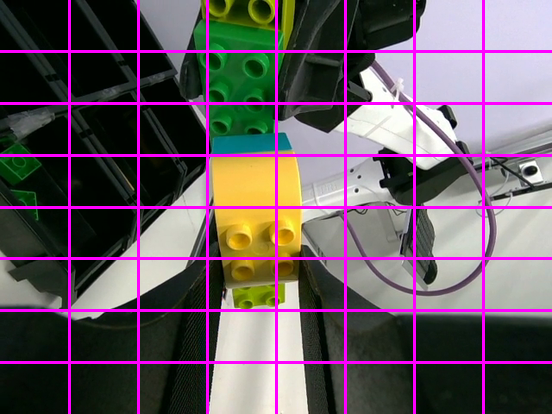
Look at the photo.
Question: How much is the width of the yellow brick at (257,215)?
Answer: Approx. 31 mm

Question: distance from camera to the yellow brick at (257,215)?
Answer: Approx. 123 mm

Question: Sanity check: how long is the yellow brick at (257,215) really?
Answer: Approx. 54 mm

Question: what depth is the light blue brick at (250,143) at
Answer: Approx. 133 mm

